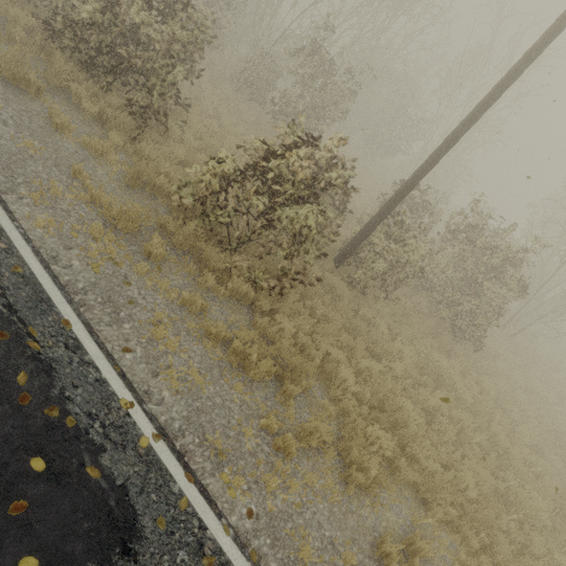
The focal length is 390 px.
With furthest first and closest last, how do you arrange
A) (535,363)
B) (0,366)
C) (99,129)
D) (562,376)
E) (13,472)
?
(562,376)
(535,363)
(99,129)
(0,366)
(13,472)

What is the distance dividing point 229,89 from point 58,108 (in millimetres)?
10418

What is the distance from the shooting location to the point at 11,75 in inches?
317

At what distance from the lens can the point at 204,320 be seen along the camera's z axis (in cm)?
637

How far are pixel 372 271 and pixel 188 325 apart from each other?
5.95 m

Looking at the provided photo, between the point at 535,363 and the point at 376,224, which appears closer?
the point at 376,224

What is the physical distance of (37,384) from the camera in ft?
12.8

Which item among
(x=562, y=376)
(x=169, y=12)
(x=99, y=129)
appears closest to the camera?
(x=99, y=129)

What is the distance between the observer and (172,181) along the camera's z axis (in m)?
9.39

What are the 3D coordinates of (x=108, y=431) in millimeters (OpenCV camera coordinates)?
(-1943, 1664, 4036)

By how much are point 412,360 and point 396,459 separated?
3.65 m

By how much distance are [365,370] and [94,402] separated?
5.86 m

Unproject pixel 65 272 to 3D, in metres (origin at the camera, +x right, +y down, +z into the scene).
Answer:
(-3.17, -0.13, 5.44)

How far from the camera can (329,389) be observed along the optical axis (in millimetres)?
7427

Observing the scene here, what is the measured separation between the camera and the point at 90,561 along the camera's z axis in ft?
10.1

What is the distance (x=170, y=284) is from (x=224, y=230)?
2486mm

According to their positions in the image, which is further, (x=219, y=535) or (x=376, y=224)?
(x=376, y=224)

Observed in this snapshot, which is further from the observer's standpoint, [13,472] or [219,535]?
[219,535]

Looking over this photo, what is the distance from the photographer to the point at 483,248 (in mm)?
12350

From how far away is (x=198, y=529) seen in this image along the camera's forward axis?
3.88m

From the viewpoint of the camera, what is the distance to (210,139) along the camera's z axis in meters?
11.8

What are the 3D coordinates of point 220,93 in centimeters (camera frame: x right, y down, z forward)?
(-254, -751, 1613)

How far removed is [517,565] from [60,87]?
13.6 meters
